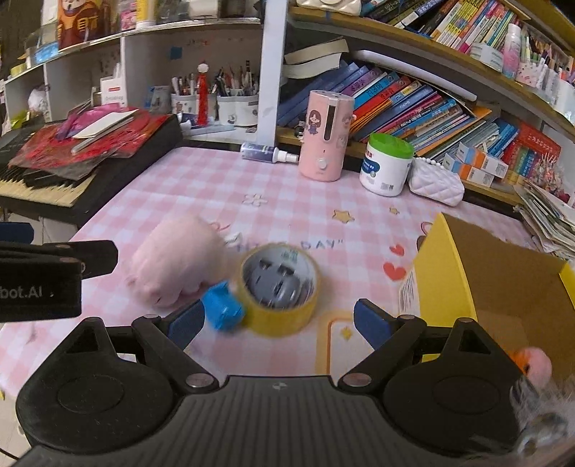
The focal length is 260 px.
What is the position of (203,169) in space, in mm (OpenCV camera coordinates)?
(-144, -136, 506)

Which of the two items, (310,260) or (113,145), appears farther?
(113,145)

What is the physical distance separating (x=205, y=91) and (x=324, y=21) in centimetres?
29.5

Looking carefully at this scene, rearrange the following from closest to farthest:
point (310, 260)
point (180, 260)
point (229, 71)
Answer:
point (180, 260) → point (310, 260) → point (229, 71)

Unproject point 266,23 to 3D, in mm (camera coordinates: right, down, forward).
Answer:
(-21, -413, 395)

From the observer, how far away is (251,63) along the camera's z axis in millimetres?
673

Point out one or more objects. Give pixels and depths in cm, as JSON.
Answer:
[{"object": "pink checked tabletop", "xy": [287, 187], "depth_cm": 47.6}, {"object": "grey toy car", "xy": [276, 282], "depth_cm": 24.3}, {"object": "yellow tape roll", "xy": [283, 316], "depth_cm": 23.0}]

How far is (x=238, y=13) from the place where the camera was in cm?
45.8

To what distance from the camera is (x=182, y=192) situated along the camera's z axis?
1.425 ft

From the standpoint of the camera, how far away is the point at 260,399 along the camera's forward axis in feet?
0.164

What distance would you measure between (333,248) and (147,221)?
271mm

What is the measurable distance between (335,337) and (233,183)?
0.325 metres

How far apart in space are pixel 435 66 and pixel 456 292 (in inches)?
23.43

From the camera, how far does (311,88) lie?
54.9 cm

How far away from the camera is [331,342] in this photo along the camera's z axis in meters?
0.250

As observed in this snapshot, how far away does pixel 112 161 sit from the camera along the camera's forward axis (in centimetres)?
43.4

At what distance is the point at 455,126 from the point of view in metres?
0.513

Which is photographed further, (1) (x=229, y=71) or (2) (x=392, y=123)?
(1) (x=229, y=71)
